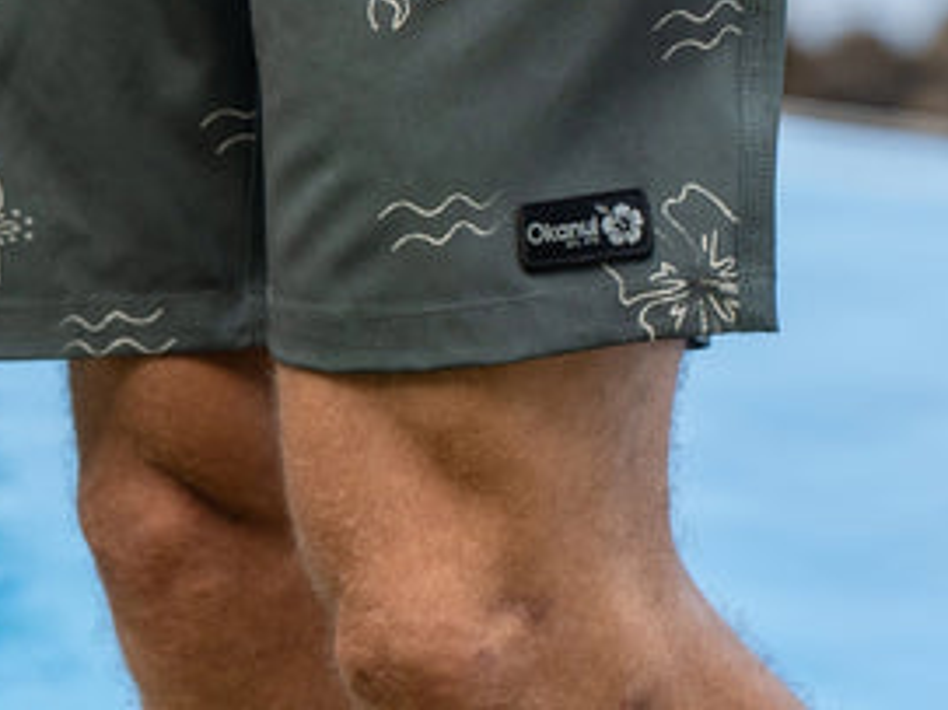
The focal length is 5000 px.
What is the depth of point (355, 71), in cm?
191.8
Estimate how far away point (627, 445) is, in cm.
192.7
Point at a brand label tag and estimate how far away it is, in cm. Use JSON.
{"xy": [585, 232], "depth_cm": 190.8}
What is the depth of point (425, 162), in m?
1.905
